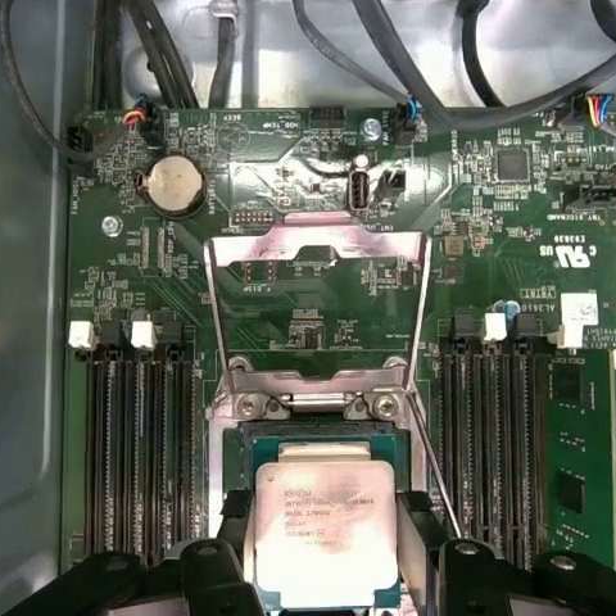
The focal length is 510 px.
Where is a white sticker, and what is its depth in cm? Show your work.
Location: (579, 307)
Edge pixels: (561, 309), (597, 309)
Size in pixels = 597 − 561 = 36 px
Actual size ≈ 1.3 cm
Depth = focal length × actual size / size in pixels = 510 × 1.3 / 36 = 18.4 cm
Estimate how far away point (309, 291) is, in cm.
18.3
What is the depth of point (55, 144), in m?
0.163
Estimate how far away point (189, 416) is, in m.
0.178
